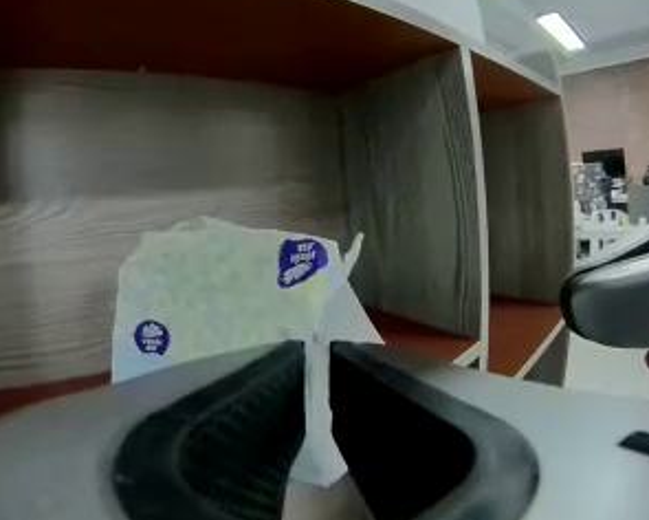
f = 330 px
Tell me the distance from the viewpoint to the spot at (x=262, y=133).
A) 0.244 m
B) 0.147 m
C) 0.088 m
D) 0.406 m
A)
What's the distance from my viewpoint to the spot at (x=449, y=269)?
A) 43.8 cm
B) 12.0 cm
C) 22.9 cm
C)
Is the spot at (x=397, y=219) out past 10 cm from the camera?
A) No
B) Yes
B)
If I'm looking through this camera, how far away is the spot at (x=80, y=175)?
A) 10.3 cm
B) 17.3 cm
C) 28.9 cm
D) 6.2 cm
B)
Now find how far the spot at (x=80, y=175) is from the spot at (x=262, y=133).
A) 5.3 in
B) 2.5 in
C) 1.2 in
A)
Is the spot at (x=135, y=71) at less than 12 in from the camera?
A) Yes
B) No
A)
